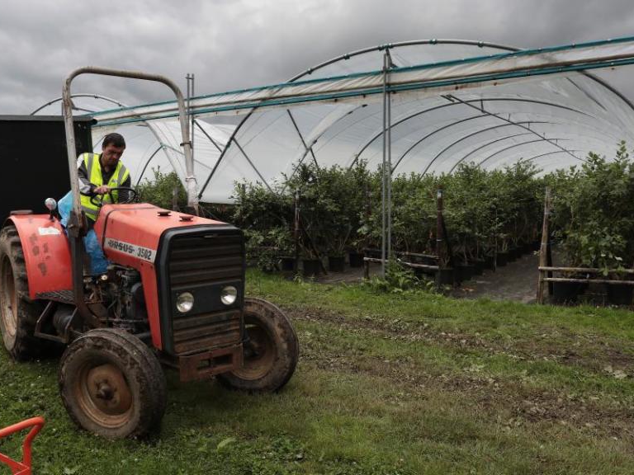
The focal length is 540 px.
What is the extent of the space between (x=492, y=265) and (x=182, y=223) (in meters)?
8.07

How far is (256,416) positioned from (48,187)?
3.89 meters

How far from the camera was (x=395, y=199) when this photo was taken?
32.0 feet

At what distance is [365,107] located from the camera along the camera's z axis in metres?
10.5

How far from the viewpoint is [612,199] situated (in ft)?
23.2

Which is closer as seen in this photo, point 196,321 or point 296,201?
point 196,321

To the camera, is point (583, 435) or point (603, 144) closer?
point (583, 435)

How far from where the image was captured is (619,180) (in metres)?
6.88

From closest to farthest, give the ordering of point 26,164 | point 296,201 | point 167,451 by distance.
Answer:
point 167,451, point 26,164, point 296,201

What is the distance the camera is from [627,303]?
694 centimetres

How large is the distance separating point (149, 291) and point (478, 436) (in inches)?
91.0

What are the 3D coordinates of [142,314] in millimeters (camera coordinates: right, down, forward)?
(-1184, 524, 3638)

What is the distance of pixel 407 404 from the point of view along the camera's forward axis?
3.90 m

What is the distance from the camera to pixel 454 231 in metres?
9.00

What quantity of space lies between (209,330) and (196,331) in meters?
0.09

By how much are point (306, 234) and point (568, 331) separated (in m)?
5.04

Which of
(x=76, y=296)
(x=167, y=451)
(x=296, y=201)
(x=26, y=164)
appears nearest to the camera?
(x=167, y=451)

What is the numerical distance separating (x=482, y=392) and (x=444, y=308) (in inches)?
103

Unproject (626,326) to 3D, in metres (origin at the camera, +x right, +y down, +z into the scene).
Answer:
(3.49, 1.00, 6.02)

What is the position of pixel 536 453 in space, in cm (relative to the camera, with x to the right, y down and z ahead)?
(133, 132, 325)

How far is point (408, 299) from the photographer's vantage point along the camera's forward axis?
733 centimetres

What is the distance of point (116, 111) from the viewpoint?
11.9m

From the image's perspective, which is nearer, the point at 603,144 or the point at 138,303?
the point at 138,303
